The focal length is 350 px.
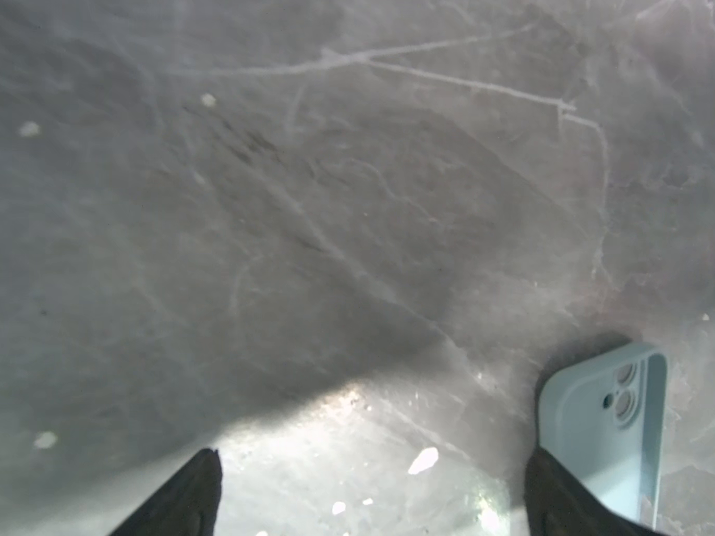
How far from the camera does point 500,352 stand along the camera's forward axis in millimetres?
140

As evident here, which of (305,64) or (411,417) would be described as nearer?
(305,64)

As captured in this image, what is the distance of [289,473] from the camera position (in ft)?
0.394

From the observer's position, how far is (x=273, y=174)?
0.103m

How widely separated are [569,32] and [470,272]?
92 mm

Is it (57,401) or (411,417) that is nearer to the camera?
(57,401)

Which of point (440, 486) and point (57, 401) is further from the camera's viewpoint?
point (440, 486)

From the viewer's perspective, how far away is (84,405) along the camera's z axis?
0.098 m

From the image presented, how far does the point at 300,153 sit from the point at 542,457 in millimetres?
100

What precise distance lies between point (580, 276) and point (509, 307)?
0.039 meters

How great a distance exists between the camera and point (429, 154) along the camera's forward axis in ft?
0.383

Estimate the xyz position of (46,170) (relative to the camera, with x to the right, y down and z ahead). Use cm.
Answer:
(-7.4, -2.2, 8.8)

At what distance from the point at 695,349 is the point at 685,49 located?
0.145 meters

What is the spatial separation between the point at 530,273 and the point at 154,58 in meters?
0.140

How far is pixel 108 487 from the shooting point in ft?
0.339

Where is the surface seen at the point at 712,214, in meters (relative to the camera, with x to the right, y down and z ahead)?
(0.184, -0.026, 0.170)

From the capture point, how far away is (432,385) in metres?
0.132

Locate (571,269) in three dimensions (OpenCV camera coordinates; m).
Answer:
(0.092, 0.001, 0.145)

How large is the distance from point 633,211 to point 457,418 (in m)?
0.118

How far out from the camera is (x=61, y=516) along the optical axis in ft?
0.331

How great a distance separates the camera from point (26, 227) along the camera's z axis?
0.088m
